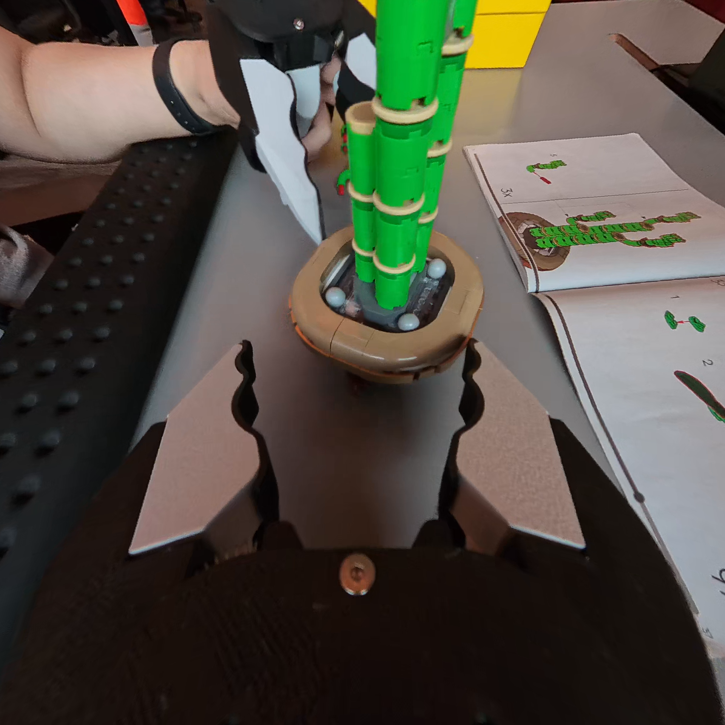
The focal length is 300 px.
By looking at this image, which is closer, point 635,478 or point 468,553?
point 468,553

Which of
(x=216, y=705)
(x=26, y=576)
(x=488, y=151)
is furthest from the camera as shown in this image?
(x=488, y=151)

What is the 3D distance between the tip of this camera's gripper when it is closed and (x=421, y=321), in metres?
0.03

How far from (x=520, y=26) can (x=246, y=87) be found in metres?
0.41

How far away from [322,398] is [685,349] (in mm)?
222

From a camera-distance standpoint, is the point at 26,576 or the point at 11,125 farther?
the point at 11,125

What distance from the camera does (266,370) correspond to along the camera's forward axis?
19.2cm

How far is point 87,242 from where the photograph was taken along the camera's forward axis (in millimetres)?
229

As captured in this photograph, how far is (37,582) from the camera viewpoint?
12.7 centimetres

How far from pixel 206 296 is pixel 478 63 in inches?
18.45

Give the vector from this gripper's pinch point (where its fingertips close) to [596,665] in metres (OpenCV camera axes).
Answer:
(0.033, 0.054, -0.112)

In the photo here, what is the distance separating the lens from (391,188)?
96 millimetres

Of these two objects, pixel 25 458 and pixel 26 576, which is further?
pixel 25 458

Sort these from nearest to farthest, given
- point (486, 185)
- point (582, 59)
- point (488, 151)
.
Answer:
1. point (486, 185)
2. point (488, 151)
3. point (582, 59)

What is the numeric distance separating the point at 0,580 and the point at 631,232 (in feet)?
1.36

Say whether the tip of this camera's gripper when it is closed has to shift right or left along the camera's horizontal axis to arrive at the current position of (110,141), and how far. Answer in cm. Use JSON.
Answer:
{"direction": "left", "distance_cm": 24.3}

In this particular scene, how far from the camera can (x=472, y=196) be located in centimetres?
27.3

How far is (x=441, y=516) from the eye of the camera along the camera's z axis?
146mm

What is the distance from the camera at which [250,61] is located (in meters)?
0.17

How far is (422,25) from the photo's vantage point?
0.212 feet

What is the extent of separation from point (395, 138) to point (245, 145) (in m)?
0.16

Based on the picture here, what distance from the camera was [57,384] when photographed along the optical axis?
6.59 inches

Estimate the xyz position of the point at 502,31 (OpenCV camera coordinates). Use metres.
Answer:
(0.170, -0.402, 0.370)

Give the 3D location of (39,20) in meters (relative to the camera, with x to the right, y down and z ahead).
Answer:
(-1.576, -1.672, 1.486)

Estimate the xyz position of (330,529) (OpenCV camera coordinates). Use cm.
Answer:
(-1.5, 8.1, 14.8)

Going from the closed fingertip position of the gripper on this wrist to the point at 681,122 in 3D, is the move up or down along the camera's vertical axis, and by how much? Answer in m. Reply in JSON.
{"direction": "up", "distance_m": 0.240}

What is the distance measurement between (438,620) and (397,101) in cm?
10.9
